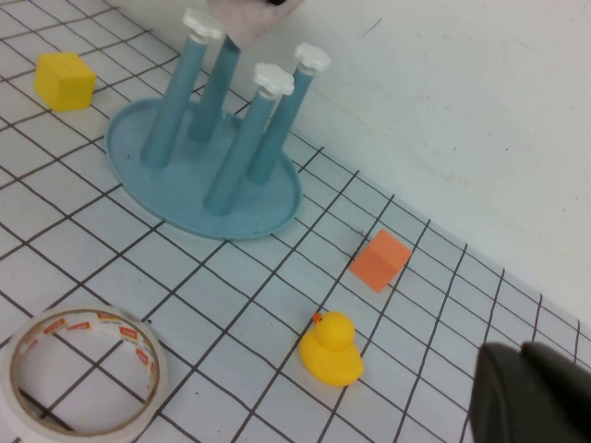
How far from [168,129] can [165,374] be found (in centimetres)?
21.3

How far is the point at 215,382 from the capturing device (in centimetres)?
37.0

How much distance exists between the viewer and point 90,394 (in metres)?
0.329

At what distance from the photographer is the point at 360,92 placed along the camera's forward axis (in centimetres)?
57.6

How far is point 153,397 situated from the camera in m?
0.326

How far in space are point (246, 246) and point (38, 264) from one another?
0.527ft

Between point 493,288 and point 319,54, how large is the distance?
30.1 centimetres

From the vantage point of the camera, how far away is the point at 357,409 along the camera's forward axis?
40.4cm

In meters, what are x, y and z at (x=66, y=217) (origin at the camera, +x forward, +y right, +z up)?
(0.410, -0.162, 0.008)

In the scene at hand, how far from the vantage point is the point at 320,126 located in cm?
61.1

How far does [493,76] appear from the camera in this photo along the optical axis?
1.705 ft

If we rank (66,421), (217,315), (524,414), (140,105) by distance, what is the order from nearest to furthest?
1. (524,414)
2. (66,421)
3. (217,315)
4. (140,105)

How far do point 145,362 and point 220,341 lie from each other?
0.059 metres

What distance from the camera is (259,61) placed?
0.603m

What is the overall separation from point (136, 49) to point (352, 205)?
287 millimetres

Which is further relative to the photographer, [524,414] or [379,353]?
[379,353]

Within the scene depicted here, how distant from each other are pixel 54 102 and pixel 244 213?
18.9 centimetres

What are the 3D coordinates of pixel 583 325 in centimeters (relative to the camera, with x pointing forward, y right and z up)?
(60.3, 31.6, -10.4)

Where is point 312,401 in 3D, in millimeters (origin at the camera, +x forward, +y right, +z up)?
(392, 17, -122)

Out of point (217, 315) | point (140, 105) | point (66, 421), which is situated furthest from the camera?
point (140, 105)

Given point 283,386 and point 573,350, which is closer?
point 283,386

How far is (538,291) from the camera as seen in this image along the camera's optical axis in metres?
0.609

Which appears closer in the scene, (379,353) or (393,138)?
(379,353)
